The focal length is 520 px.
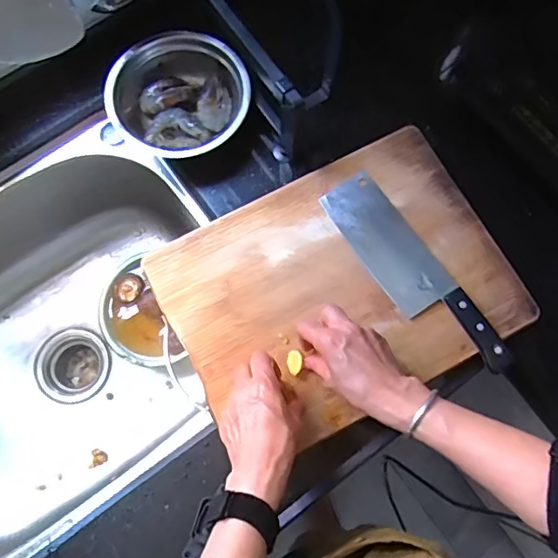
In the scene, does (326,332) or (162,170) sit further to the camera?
(162,170)

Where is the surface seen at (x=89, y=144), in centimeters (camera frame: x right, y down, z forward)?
(-24.7, -17.6, 67.2)

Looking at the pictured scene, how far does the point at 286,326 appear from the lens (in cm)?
57.2

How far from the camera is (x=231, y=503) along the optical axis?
391 millimetres

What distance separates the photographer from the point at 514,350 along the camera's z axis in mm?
574

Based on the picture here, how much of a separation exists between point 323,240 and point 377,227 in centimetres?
6.4

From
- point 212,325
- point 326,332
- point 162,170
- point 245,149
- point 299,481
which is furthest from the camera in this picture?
point 299,481

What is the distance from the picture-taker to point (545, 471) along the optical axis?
38.4cm

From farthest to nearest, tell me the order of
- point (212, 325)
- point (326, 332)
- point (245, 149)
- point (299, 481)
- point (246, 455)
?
point (299, 481), point (245, 149), point (212, 325), point (326, 332), point (246, 455)

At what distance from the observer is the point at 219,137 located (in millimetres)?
613

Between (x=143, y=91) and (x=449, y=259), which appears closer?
(x=449, y=259)

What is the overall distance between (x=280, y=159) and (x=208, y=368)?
0.894 feet

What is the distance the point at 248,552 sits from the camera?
1.191 ft

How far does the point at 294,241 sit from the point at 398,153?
169mm

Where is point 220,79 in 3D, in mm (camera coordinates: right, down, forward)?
(-72, -245, 635)

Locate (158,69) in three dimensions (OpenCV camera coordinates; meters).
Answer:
(-0.153, -0.266, 0.653)

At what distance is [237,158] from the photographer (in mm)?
745

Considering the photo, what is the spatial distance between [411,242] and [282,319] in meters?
0.173

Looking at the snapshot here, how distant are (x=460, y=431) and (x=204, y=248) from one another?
331 millimetres

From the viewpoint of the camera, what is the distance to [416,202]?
1.977 ft

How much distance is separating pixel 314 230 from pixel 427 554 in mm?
346

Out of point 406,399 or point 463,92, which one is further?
point 463,92

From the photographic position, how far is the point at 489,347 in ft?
1.803
